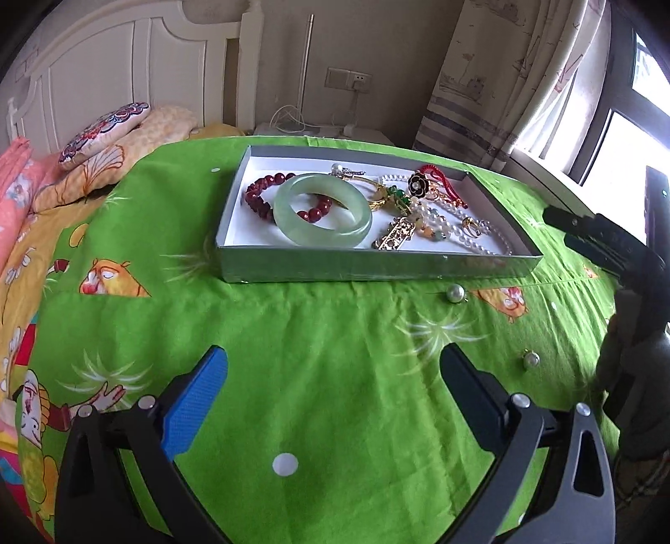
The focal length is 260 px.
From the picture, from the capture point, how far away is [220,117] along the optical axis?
786 millimetres

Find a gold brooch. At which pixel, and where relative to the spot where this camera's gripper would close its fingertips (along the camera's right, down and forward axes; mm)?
[396,234], offset (53, -69, 79)

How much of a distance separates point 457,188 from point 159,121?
87.8 cm

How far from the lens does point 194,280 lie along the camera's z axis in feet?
0.509

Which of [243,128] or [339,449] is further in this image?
[243,128]

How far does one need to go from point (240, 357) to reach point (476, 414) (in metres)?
0.116

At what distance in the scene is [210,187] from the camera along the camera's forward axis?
0.232 m

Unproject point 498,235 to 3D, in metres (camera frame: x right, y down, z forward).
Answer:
(0.193, -0.047, 0.254)

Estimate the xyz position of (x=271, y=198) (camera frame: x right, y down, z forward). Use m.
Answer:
(-0.057, -0.071, 0.225)

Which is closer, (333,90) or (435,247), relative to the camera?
(435,247)

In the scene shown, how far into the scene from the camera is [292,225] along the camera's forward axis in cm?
17.3

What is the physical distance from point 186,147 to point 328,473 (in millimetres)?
409

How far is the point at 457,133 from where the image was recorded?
673mm

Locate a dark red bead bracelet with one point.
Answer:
(264, 197)

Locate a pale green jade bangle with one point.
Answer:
(323,209)

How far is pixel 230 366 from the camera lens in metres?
0.124

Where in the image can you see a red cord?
(441, 178)

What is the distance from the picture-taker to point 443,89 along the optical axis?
623mm

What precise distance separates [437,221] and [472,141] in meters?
0.690

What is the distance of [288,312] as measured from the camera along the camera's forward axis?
153 mm

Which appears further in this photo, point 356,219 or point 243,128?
point 243,128

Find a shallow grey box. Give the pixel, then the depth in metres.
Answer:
[369,268], 0.168 metres

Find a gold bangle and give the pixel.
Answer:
(379, 187)
